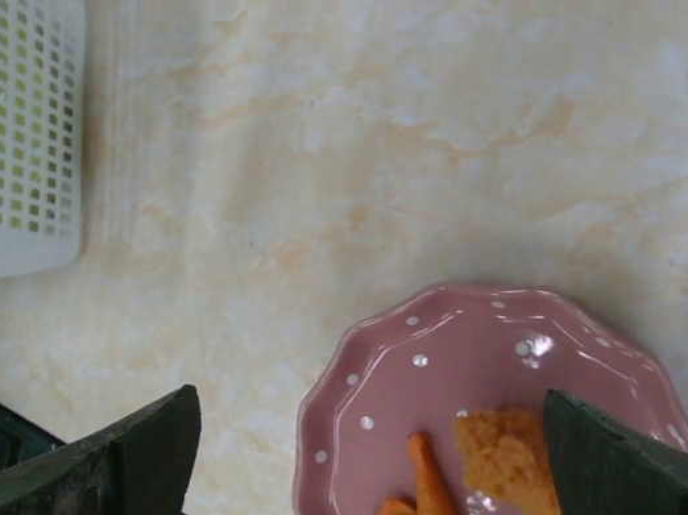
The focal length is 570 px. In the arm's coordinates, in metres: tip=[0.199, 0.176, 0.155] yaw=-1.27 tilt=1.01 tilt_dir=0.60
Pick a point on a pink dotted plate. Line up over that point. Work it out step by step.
Pink dotted plate: pixel (472, 348)
Spot straight below the gripper: (494, 382)
Gap right in the image ≈ -0.010 m
Gap up in the image ≈ 0.016 m
Image right, in the arm's axes = (cos(yaw), sin(yaw)) = (cos(-1.27), sin(-1.27)) = (0.296, -0.955)
Image up, in the arm's axes = (-sin(yaw), cos(yaw)) = (0.955, 0.296)
Move = gap right · image right + gap up · image up = -0.010 · (0.296, -0.955) + 0.016 · (0.955, 0.296) = (0.012, 0.014) m
New position = tip + move = (0.199, 0.176) + (0.012, 0.014) = (0.211, 0.190) m
Length of the move = √(0.012² + 0.014²) = 0.018 m
Lined up before moving (within 0.02 m)? 0.018 < 0.02, so yes
